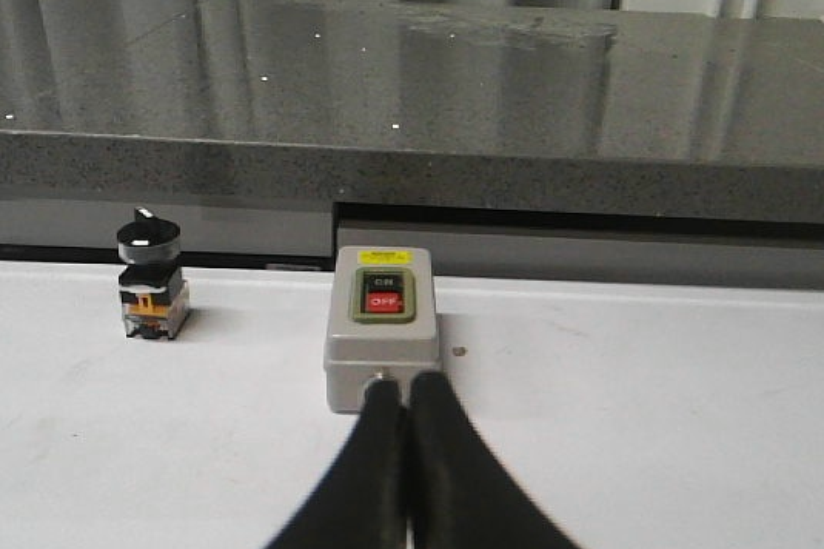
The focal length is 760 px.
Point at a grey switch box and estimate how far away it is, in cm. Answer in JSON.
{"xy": [384, 315], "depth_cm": 39.2}
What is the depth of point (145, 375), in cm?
42.3
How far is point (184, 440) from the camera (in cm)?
37.8
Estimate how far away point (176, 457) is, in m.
0.37
